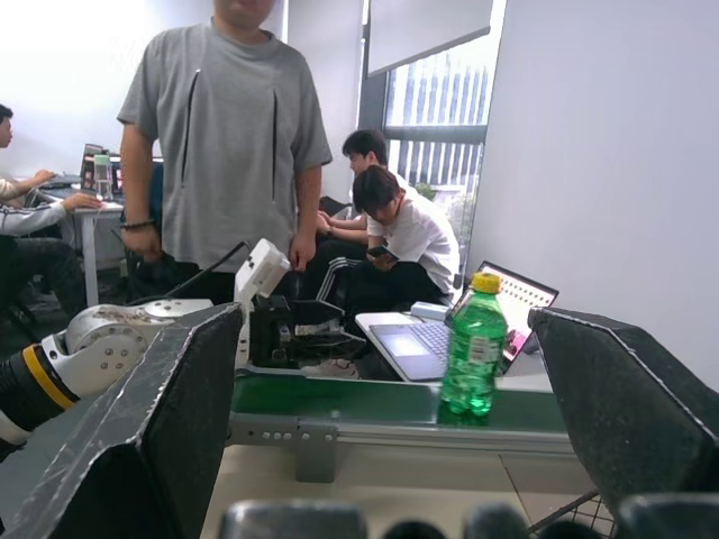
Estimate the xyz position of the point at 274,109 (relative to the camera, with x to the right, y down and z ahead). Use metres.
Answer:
(-0.189, -0.384, 1.060)

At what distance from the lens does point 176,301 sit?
40.3cm

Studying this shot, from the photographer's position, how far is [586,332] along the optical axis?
0.083m

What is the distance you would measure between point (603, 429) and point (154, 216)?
119.7 centimetres

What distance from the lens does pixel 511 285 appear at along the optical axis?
3.765ft

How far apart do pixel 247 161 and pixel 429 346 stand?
0.653 meters

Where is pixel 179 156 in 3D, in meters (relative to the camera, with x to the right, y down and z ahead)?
(-0.414, -0.269, 1.050)

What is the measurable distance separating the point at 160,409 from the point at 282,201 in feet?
3.572

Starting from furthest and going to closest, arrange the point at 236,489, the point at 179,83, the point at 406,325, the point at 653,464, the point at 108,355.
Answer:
the point at 406,325 → the point at 179,83 → the point at 236,489 → the point at 108,355 → the point at 653,464

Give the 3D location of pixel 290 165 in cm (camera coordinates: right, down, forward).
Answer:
(-15.9, -26.2, 112.0)

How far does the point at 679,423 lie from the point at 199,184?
1.100 m

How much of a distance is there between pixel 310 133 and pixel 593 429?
1142 mm

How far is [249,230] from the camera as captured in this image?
110.6 cm

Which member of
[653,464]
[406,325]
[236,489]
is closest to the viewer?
[653,464]

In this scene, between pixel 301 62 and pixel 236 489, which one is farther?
pixel 301 62

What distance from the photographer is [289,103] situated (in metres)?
1.075

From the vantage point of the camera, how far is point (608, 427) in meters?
0.076

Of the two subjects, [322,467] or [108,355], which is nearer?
[108,355]

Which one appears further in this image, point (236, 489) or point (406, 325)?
point (406, 325)

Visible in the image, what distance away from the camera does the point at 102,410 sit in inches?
2.43

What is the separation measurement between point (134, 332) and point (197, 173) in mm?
784

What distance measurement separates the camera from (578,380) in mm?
86

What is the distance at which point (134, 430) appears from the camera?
0.058 m
